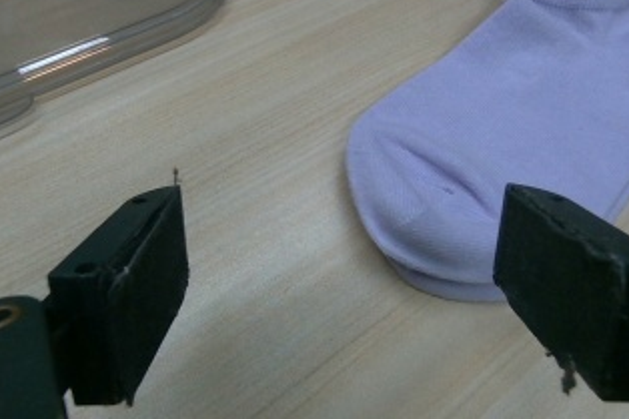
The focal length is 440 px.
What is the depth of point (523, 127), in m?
0.168
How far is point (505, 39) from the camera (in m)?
0.190
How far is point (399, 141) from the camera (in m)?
0.160
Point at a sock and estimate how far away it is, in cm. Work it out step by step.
Pixel: (547, 107)
Edges: (460, 44), (616, 213)
Size in pixels = √((616 − 460)² + (213 − 44)²) = 230 px
Real size ≈ 9.0 cm
Distance from the camera = focal length × real size ÷ size in pixels = 440 × 9.0 ÷ 230 = 17.2 cm
